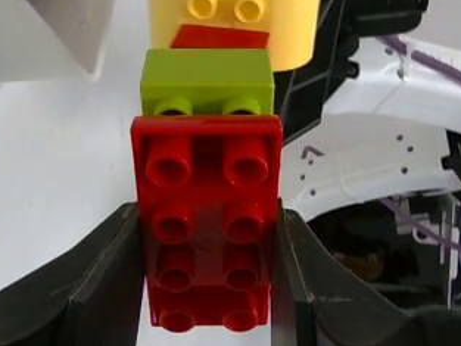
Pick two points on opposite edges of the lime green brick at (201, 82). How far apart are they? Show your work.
True span ≈ 3.0 cm
Opposite edges: (142, 82), (273, 82)
Span in pixels = 273 − 142 = 131 px
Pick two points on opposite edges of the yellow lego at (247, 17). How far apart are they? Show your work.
True span ≈ 5.3 cm
Opposite edges: (151, 9), (315, 24)
Span in pixels = √((315 − 151)² + (24 − 9)²) = 165 px
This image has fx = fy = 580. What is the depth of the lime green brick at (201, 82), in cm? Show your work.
Depth = focal length × true span / span in pixels = 580 × 3.0 / 131 = 13.3 cm
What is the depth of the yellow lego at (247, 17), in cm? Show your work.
Depth = focal length × true span / span in pixels = 580 × 5.3 / 165 = 18.6 cm
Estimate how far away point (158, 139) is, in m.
0.124
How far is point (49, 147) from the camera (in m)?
0.494
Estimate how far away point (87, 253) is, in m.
0.108
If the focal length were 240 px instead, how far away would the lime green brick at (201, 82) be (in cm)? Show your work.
Depth = focal length × true span / span in pixels = 240 × 3.0 / 131 = 5.5 cm
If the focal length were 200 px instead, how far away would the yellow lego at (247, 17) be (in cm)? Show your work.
Depth = focal length × true span / span in pixels = 200 × 5.3 / 165 = 6.4 cm
